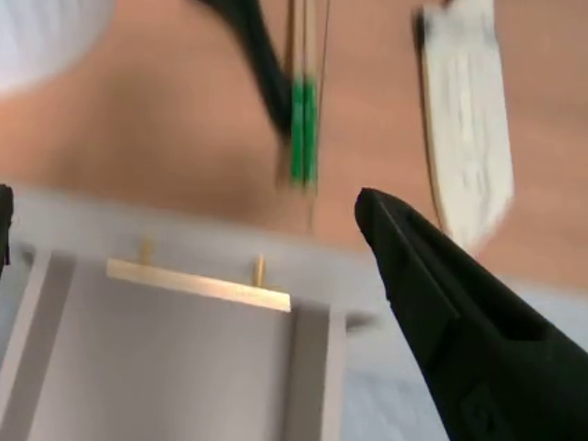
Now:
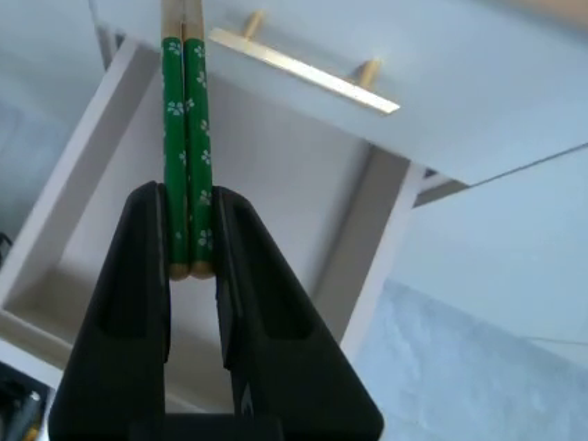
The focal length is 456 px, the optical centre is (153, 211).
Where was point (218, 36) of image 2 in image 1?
[113, 268]
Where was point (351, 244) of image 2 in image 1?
[302, 386]
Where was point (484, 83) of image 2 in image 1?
[357, 268]
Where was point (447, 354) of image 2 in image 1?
[436, 430]
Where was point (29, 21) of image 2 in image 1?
out of view
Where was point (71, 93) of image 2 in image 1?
[0, 288]
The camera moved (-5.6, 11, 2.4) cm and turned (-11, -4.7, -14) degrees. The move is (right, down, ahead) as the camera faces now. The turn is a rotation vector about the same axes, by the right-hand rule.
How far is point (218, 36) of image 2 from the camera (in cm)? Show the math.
Same point in image 1: (113, 268)
Lens distortion: small
With the camera's turn undone = (113, 268) rotated by (11, 4.7, 14) degrees = (148, 174)
Shift in y = 174 - 36 = 138 px
Pixels from centre = 174 - 211 = -37 px
Depth = (focal length * move down - pixels from centre * move ahead) / shift = (456 * 11 - (-37) * 2.4) / 138 = (5016 - (-88.8)) / 138 = 5104.8 / 138 = 37.0 cm
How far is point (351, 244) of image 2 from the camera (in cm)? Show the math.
Same point in image 1: (302, 386)
Lens distortion: small
With the camera's turn undone = (302, 386) rotated by (11, 4.7, 14) degrees = (299, 329)
Shift in y = 329 - 244 = 85 px
Pixels from centre = 329 - 211 = 118 px
Depth = (focal length * move down - pixels from centre * move ahead) / shift = (456 * 11 - 118 * 2.4) / 85 = (5016 - 283.2) / 85 = 4732.8 / 85 = 55.7 cm
